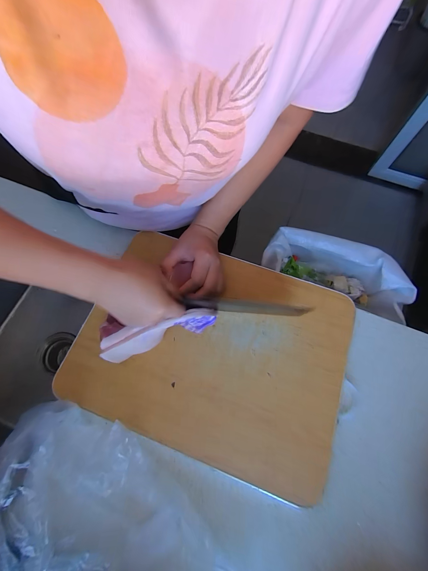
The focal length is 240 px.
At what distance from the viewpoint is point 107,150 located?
16.6cm

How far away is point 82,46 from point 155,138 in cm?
5.7

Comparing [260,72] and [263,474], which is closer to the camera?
[260,72]

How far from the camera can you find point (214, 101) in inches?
6.40

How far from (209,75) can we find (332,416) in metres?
0.394

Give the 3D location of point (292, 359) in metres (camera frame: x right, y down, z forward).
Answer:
(0.115, 0.109, 0.349)

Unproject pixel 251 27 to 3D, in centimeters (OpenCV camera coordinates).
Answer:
(2.1, -14.9, 13.7)

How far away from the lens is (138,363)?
348 mm

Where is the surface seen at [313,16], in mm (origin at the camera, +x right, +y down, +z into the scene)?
(63, -169, 150)

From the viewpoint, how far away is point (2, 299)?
22.78 inches

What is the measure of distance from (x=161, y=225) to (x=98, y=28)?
0.283 metres

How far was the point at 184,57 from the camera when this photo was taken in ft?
0.477

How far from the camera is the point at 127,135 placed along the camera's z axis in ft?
0.535

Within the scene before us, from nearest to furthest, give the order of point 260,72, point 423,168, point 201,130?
point 260,72
point 201,130
point 423,168

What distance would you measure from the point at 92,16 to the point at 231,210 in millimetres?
274

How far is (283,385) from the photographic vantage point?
33.9cm

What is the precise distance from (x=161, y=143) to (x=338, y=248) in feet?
1.446

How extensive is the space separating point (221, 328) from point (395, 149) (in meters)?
1.539

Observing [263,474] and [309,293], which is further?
[309,293]

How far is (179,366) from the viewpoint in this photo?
35.1 centimetres

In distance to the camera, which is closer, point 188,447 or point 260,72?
point 260,72

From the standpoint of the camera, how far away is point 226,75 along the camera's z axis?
153mm

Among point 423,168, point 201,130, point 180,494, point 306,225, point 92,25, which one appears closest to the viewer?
point 92,25
